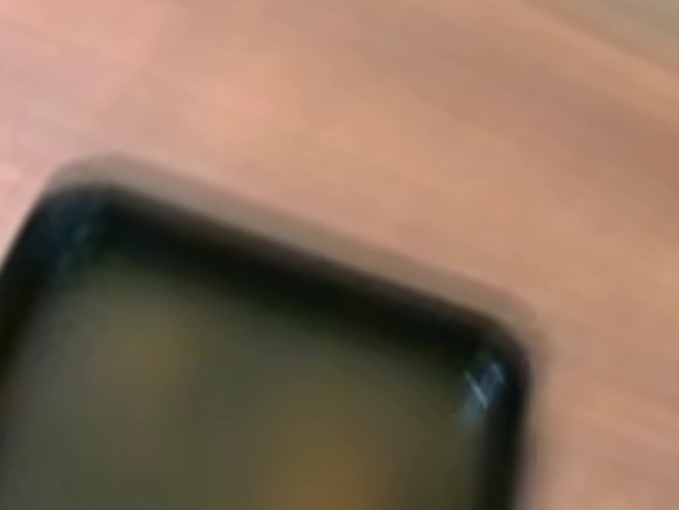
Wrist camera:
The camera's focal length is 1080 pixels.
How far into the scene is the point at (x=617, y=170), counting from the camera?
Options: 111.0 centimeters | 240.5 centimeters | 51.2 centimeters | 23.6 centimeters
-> 51.2 centimeters
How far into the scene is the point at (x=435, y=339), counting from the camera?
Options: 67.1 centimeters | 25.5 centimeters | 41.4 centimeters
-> 41.4 centimeters
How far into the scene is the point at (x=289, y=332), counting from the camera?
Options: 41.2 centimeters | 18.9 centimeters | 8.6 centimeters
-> 41.2 centimeters
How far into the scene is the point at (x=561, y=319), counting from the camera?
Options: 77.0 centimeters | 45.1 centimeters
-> 45.1 centimeters
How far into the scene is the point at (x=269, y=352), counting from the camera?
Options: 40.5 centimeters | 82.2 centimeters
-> 40.5 centimeters
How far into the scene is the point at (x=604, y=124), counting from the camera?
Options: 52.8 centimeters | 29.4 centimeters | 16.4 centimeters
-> 52.8 centimeters
